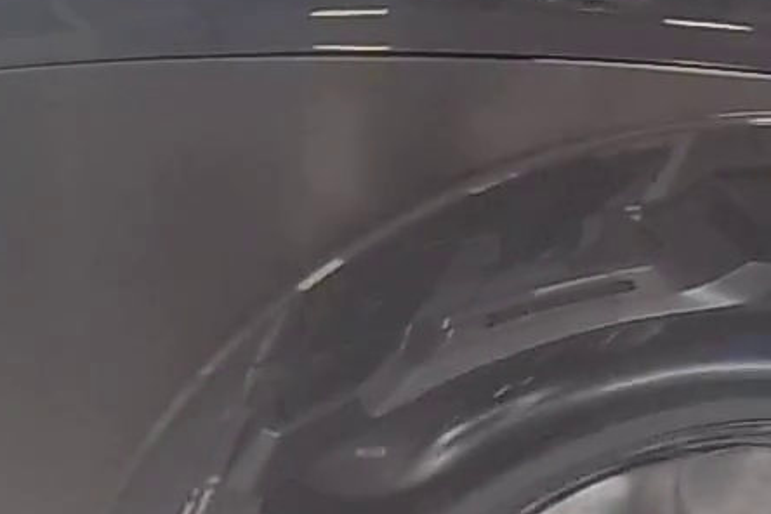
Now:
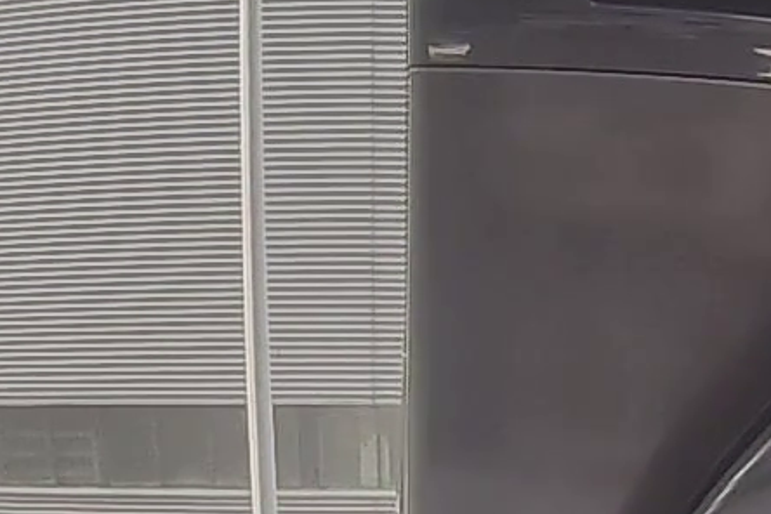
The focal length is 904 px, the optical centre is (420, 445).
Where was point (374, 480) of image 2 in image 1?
hidden
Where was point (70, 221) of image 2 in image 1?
out of view
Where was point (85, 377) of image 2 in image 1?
out of view
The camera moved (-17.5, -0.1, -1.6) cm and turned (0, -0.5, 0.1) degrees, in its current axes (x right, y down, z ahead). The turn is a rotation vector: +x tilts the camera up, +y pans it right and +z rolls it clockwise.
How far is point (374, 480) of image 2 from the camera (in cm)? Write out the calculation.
Match in image 1: hidden, so can't triangulate
Depth ≈ 100.7 cm
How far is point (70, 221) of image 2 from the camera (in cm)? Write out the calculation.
Match in image 1: out of view, so can't triangulate
Depth ≈ 91.9 cm
